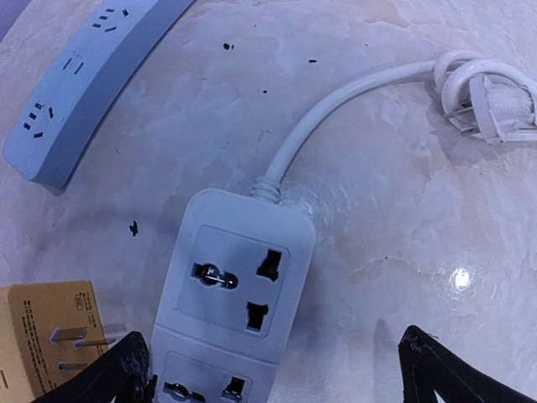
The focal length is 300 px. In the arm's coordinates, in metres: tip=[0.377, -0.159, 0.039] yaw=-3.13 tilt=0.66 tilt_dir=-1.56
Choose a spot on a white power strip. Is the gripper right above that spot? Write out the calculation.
White power strip: pixel (59, 121)
Where the gripper would land: (273, 347)
Offset right in the picture ≈ -0.106 m
Offset up in the picture ≈ 0.098 m
Picture right, in the arm's axes = (cos(yaw), sin(yaw)) = (cos(-3.13), sin(-3.13)) = (-1.000, -0.012)
Picture up, in the arm's axes = (-sin(yaw), cos(yaw)) = (0.012, -1.000)
Move = offset right · picture right + offset up · picture up = -0.106 · (-1.000, -0.012) + 0.098 · (0.012, -1.000) = (0.107, -0.097) m
Target = tip + move = (0.377, -0.159) + (0.107, -0.097) = (0.484, -0.256) m
Length of the move = √(0.107² + (-0.097)²) = 0.144 m
Lined up (within 0.02 m)? 0.144 ≥ 0.02, so no
